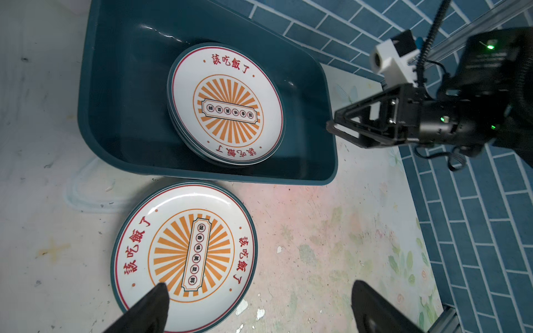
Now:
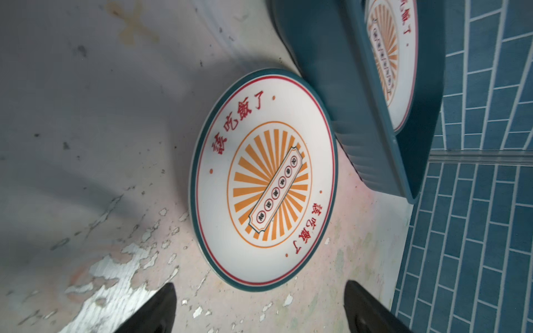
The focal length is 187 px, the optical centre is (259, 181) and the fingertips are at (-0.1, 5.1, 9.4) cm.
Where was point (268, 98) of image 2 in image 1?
[152, 215]
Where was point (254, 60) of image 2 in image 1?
[134, 198]
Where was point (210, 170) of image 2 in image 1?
[132, 284]
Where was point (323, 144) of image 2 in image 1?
[220, 199]
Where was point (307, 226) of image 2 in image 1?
[241, 258]
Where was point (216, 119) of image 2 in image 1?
[117, 259]
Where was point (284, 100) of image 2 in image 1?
[166, 203]
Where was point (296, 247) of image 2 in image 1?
[238, 278]
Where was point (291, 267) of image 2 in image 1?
[237, 296]
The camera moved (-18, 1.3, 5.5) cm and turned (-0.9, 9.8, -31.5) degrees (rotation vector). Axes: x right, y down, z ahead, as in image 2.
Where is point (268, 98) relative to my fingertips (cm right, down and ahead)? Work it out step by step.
Same point in image 1: (152, 215)
Lens distortion: small
Corrected for the turn = (152, 215) rotated by (0.9, -9.8, 31.5) degrees = (104, 138)
Shift in x = 104 - 268 = -164 px
Pixels from centre = 104 - 259 = -155 px
Depth = (focal length × move right - pixels from centre × move ahead) / shift = (187 × (-18) - (-155) × 5.5) / (-164) = (-3366 - (-852.5)) / (-164) = -2513.5 / (-164) = 15.3 cm
Right of the camera ≈ 0.7 cm
Down from the camera ≈ -6.4 cm
From the fingertips = (right, down, depth) - fingertips = (0.7, -6.4, 15.3) - (-0.1, 5.1, 9.4) = (0.8, -11.5, 5.9) cm
Between the fingers? no
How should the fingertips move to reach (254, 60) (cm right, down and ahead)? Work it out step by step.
Same point in image 1: (134, 198)
Lens distortion: small
Corrected for the turn = (134, 198) rotated by (0.9, -9.8, 31.5) degrees = (95, 110)
Shift in x = 95 - 254 = -159 px
Pixels from centre = 95 - 259 = -164 px
Depth = (focal length × move right - pixels from centre × move ahead) / shift = (187 × (-18) - (-164) × 5.5) / (-159) = (-3366 - (-902)) / (-159) = -2464 / (-159) = 15.5 cm
Right of the camera ≈ -0.4 cm
Down from the camera ≈ -9.4 cm
From the fingertips = (right, down, depth) - fingertips = (-0.4, -9.4, 15.5) - (-0.1, 5.1, 9.4) = (-0.3, -14.5, 6.1) cm
Between the fingers? no
